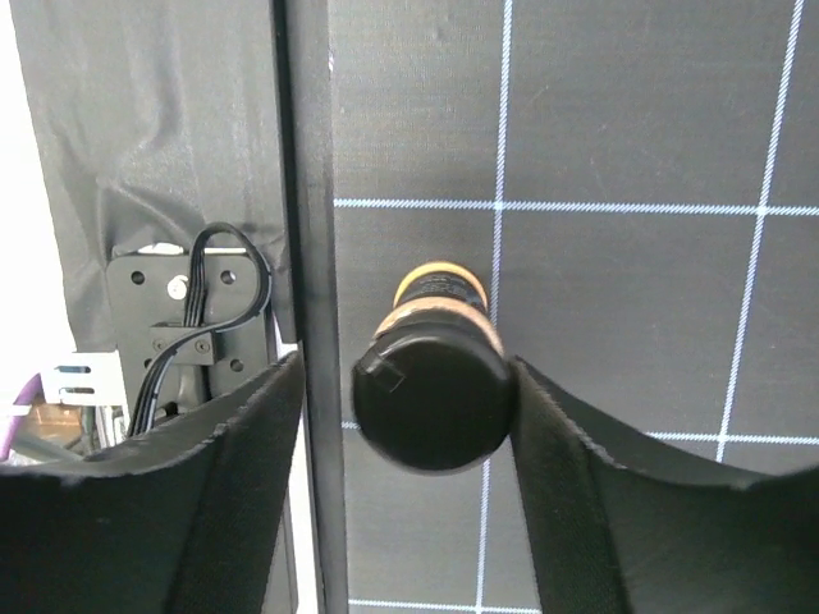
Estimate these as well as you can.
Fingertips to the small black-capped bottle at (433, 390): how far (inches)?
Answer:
1.2in
